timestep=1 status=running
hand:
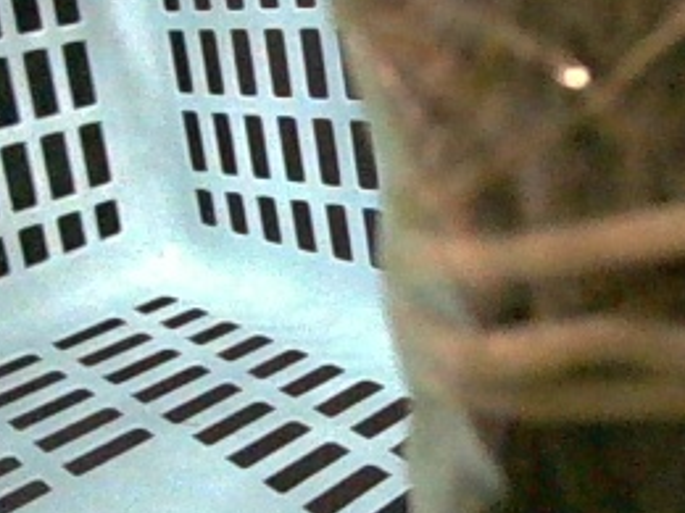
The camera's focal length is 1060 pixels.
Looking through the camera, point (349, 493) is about 25.7 centimeters away.
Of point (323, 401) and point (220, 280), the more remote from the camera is point (220, 280).
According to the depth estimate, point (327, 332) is 32.3 centimeters from the camera.
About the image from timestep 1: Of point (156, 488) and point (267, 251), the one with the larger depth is point (267, 251).
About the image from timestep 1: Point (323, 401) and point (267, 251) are 7.3 centimeters apart.
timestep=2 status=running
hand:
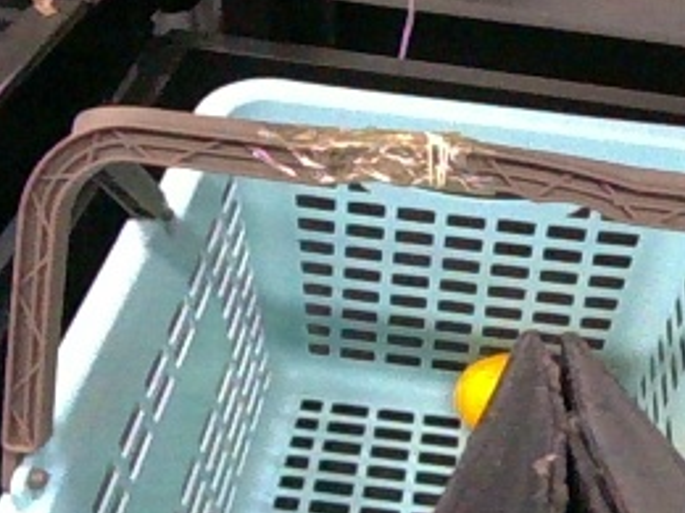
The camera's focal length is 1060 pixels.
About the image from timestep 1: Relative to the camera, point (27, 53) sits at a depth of 33.2 centimeters.
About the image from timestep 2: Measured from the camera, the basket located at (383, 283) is 61.9 centimeters away.
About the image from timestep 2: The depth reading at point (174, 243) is 48.3 centimeters.
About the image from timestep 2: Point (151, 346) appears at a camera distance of 45.9 centimeters.
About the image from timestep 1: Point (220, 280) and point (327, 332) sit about 5.4 centimeters from each other.
